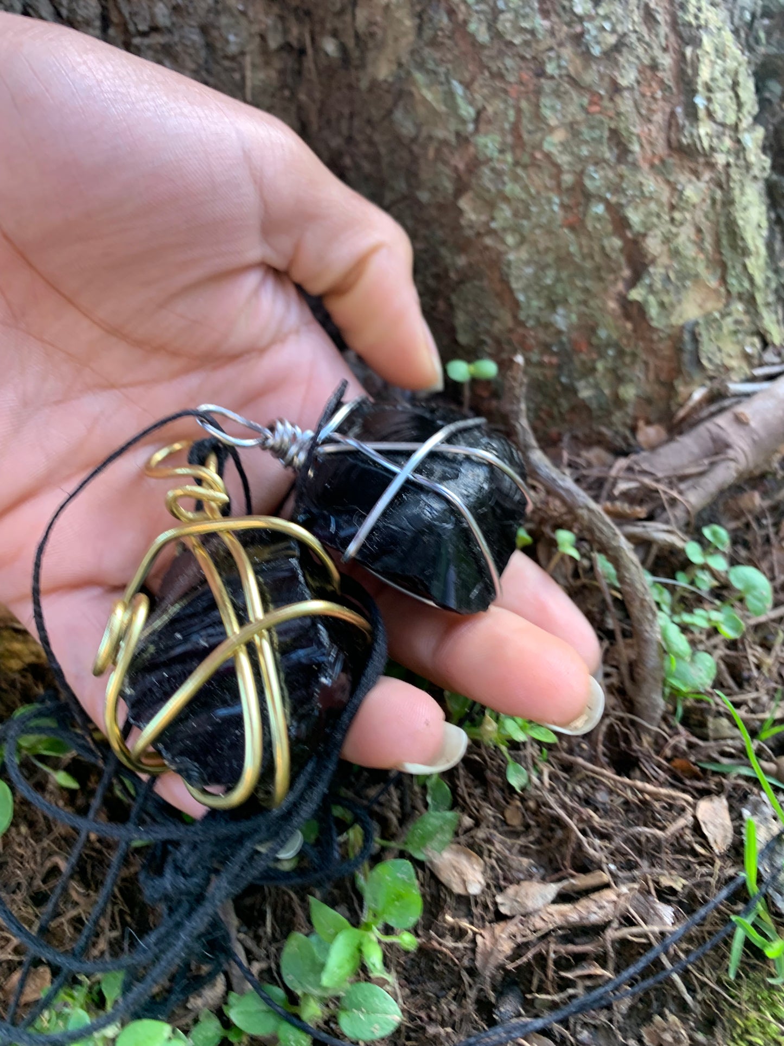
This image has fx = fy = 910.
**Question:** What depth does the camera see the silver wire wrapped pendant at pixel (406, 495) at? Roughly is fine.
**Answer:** 16 cm

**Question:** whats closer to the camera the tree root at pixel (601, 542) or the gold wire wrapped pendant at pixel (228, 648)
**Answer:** the gold wire wrapped pendant

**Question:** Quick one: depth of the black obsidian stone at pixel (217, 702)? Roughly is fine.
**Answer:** 15 cm

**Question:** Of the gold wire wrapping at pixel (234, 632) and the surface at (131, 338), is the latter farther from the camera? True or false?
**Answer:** true

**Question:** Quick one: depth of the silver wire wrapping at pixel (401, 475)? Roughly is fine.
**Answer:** 16 cm

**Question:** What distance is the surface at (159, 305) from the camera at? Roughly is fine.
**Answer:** 19 cm

